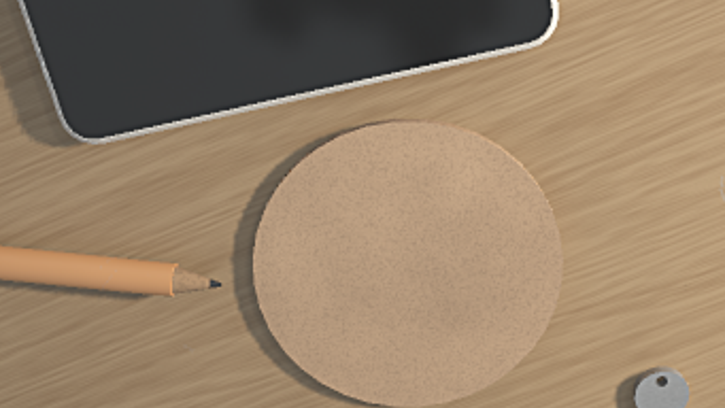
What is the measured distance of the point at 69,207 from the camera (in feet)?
1.084

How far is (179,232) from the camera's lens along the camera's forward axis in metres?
0.332

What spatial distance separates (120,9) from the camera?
301 mm

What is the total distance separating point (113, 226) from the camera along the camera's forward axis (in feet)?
1.090

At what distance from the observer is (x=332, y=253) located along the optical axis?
0.329 m

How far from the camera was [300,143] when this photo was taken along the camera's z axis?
1.053 ft

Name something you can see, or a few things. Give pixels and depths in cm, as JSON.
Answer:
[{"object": "coaster", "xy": [407, 262], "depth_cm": 32.9}]

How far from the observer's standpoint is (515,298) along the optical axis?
1.089 ft

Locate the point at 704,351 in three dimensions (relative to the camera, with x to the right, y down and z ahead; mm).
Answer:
(114, 49, 341)

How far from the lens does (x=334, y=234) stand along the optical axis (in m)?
0.326
